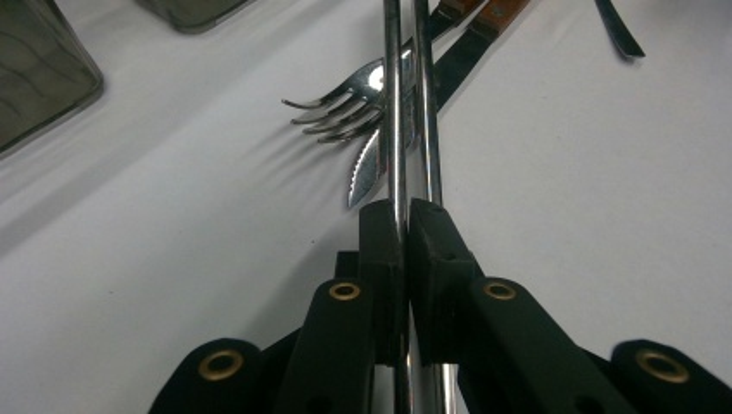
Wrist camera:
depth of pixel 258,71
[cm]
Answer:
About 15.2 cm.
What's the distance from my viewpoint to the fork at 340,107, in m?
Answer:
It's 0.144 m away.
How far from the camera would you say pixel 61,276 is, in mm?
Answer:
Looks like 108 mm.
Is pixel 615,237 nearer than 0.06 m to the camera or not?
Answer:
No.
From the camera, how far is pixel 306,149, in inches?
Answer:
5.4 in or so.
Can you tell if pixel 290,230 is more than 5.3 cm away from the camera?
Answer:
Yes.
